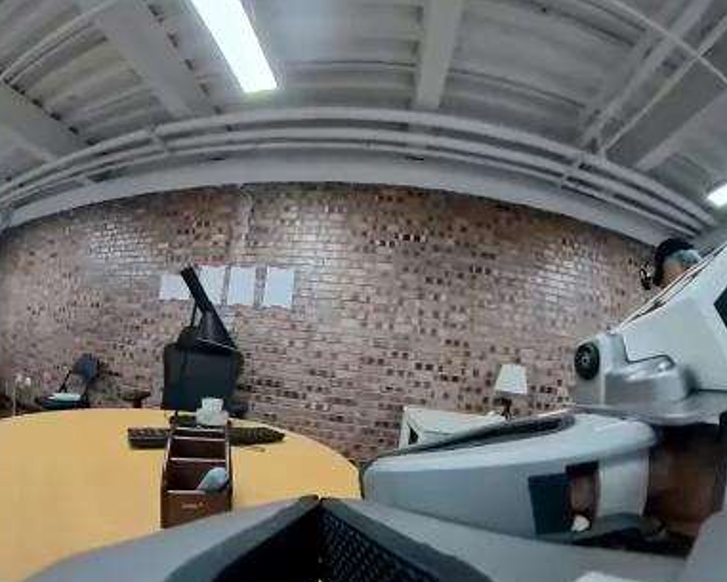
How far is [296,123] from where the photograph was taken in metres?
2.049

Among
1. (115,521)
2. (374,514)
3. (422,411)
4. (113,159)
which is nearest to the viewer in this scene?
(374,514)

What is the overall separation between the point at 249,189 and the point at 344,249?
964 millimetres

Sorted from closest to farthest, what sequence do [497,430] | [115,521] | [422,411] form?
[497,430] < [115,521] < [422,411]

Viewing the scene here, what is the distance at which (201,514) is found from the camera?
0.918 feet

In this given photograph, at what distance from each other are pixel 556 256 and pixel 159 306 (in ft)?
10.578

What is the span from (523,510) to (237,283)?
223.4cm

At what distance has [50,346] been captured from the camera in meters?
1.906

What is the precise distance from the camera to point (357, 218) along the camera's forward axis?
221.8 cm

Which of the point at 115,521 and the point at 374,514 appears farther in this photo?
the point at 115,521

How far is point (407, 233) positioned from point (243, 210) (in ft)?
4.241

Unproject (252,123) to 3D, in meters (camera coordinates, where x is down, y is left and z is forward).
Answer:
(-1.309, 0.780, 2.024)

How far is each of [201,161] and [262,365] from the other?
6.361 feet

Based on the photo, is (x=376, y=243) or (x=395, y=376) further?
(x=376, y=243)

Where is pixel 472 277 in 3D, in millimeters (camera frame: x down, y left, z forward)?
(-113, -792, 2120)

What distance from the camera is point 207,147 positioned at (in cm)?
207.3

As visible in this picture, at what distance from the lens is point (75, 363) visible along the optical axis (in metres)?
1.763

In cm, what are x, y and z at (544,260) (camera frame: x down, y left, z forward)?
(-28.6, -142.1, 218.4)

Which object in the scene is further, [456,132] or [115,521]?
[456,132]

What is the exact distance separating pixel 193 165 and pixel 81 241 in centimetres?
146.3

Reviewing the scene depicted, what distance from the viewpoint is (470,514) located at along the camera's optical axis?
71mm

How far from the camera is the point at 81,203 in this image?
228.7 cm

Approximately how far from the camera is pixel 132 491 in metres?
0.308
